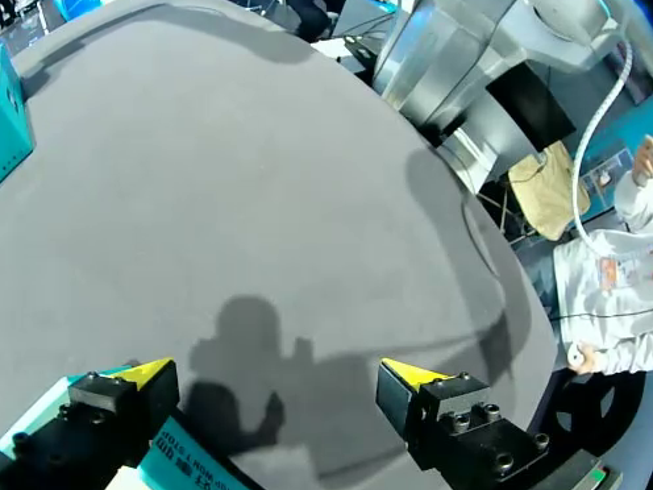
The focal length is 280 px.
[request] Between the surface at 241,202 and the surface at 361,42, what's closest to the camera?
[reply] the surface at 241,202
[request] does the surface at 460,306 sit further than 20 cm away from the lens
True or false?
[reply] true
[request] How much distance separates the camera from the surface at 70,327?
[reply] around 22 cm
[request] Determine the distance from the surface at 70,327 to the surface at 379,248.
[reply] around 42 cm
